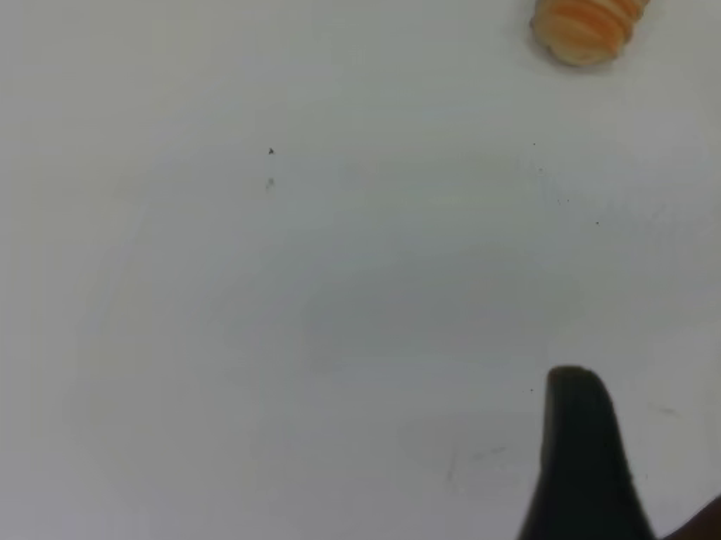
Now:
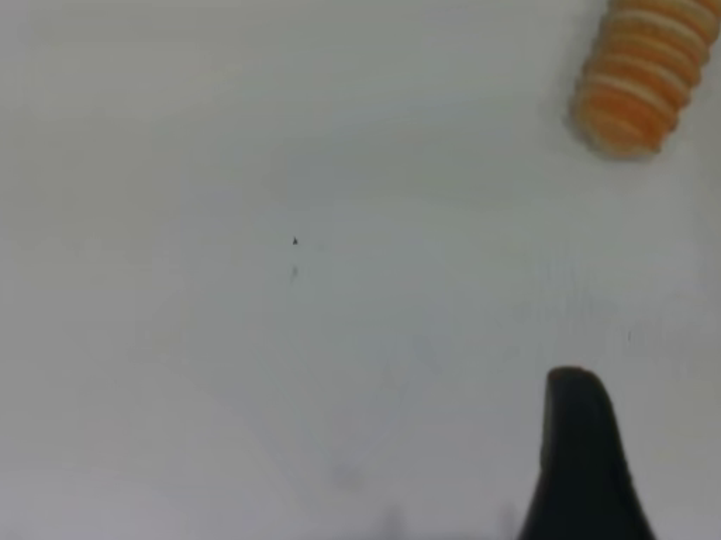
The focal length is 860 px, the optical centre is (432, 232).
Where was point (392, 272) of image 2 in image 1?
[365, 176]
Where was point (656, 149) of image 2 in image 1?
[615, 55]
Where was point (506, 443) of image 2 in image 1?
[481, 323]
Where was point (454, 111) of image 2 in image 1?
[422, 36]
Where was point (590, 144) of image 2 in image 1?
[552, 59]
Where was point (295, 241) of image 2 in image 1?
[270, 152]
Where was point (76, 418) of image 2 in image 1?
[51, 318]
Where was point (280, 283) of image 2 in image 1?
[256, 190]
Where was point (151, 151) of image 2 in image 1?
[129, 78]
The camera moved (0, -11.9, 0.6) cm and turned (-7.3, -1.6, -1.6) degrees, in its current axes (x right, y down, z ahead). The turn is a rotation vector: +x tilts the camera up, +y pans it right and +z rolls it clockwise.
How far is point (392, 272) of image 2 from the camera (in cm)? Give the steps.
In image 1: (365, 176)
Lens distortion: small
Corrected for the turn = (365, 176) rotated by (7.3, 1.6, 1.6) degrees = (391, 63)
Shift in y = 63 - 272 = -209 px
Pixels from centre = 63 - 232 = -169 px
Depth = (focal length × move down - pixels from centre × move ahead) / shift = (860 × (-11.9) - (-169) × 0.6) / (-209) = (-10234 - (-101.4)) / (-209) = -10132.6 / (-209) = 48.5 cm
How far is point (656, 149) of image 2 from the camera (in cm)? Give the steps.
In image 1: (615, 55)
Lens distortion: small
Corrected for the turn = (615, 55) rotated by (7.3, 1.6, 1.6) degrees = (654, -59)
Shift in y = -59 - 149 = -208 px
Pixels from centre = -59 - 232 = -291 px
Depth = (focal length × move down - pixels from centre × move ahead) / shift = (860 × (-11.9) - (-291) × 0.6) / (-208) = (-10234 - (-174.6)) / (-208) = -10059.4 / (-208) = 48.4 cm
